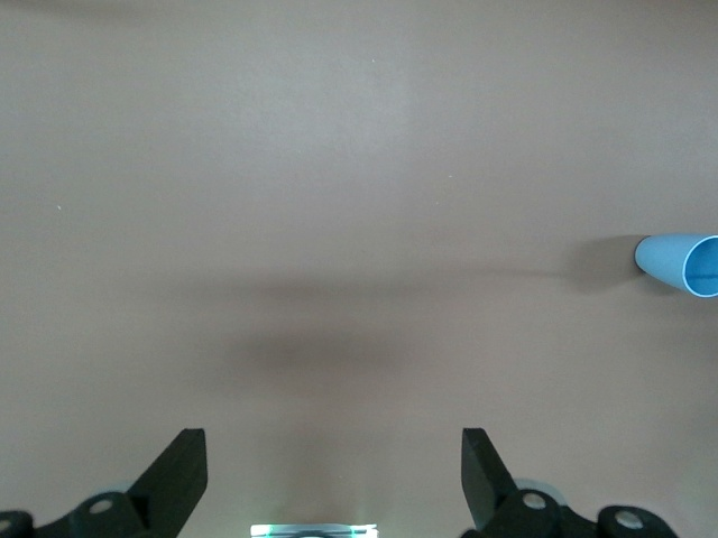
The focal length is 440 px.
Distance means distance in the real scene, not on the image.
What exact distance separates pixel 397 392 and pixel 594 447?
33.8cm

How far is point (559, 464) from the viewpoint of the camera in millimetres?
693

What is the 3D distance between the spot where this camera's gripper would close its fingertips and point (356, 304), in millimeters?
443

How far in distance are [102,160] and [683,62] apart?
75.3 cm

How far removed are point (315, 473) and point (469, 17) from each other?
2.190 ft

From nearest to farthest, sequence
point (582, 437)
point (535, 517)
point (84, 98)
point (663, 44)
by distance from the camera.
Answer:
point (535, 517) < point (84, 98) < point (663, 44) < point (582, 437)

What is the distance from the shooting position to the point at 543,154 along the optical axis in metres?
0.577

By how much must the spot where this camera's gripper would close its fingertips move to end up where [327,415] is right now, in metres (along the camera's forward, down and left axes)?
(0.477, 0.147, 0.042)

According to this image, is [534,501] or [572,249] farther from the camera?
[572,249]

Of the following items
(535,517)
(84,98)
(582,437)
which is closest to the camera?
(535,517)

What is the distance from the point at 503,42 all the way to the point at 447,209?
8.54 inches

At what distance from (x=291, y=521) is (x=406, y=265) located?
448 millimetres

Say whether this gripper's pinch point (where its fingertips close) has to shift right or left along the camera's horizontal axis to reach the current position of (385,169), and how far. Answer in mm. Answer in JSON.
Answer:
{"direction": "right", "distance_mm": 40}

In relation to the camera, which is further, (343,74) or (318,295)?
(318,295)

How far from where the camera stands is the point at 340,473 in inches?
26.25

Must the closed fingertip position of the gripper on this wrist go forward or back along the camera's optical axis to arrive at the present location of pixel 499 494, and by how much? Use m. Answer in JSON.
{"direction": "back", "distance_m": 0.051}

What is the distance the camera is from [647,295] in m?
0.636

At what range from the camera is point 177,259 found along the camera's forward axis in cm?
57.2

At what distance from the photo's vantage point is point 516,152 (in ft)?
1.882

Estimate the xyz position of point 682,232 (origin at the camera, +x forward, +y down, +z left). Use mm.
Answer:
(618, -59, -459)

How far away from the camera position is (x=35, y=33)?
0.497 m

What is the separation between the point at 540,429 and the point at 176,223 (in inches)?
24.16

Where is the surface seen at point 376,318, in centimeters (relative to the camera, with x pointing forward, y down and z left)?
(61.3, 6.3, -2.0)

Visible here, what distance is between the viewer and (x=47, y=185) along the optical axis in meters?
0.537

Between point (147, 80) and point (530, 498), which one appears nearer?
point (530, 498)

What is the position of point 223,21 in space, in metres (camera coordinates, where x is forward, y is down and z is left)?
(0.510, -0.299, 0.164)

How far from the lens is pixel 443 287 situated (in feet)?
2.003
